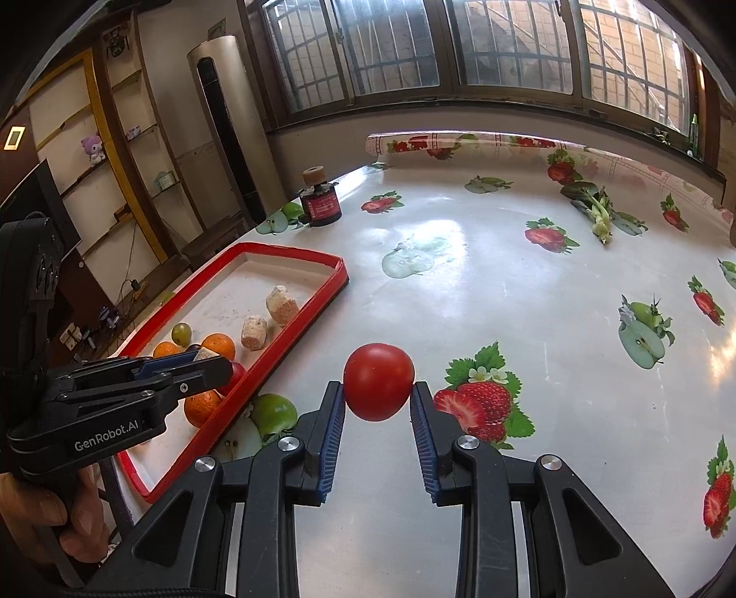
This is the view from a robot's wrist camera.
Hey, which is nearer the camera, the tomato located at column 378, row 379 or the point at column 244, row 409?
The tomato located at column 378, row 379.

Is the point at column 144, row 336 set back farther from the camera than the point at column 280, row 446? Yes or no?
Yes.

From where this photo was taken, how far away is the point at column 346, row 517?
14.4 centimeters.

Does the point at column 308, row 177 appear deeper in the image than the point at column 354, row 91? Yes or no?
No.

How far is the point at column 535, row 330 from me, looking through this camera?
21.5 centimeters.

